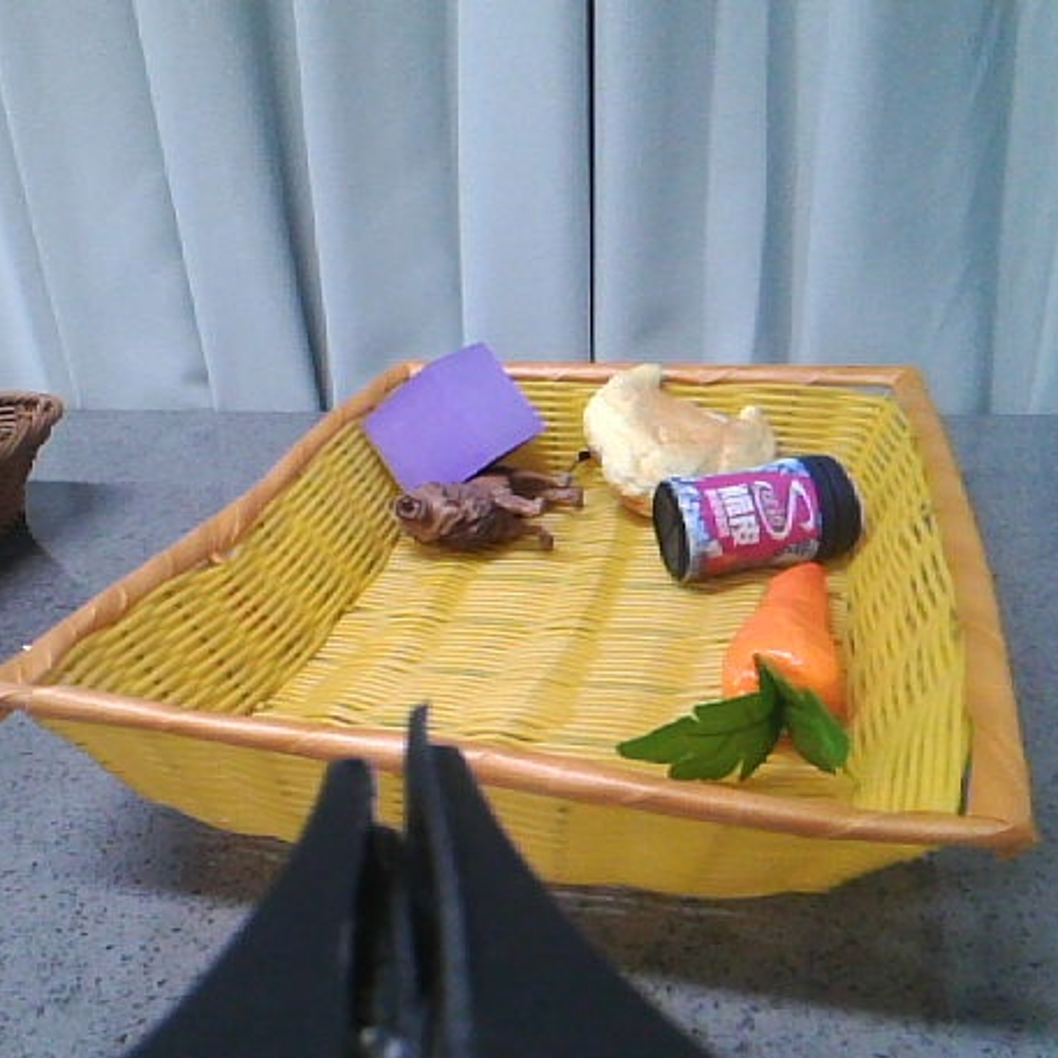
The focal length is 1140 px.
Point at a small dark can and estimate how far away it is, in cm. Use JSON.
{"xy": [788, 510], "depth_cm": 50.3}
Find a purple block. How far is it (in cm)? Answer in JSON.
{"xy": [459, 415], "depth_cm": 58.2}
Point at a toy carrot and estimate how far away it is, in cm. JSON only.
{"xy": [788, 630], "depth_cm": 39.7}
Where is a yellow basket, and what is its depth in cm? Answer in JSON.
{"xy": [269, 649], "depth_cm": 47.3}
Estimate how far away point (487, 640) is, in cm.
49.5
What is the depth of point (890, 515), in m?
0.49
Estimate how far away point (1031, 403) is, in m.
0.70
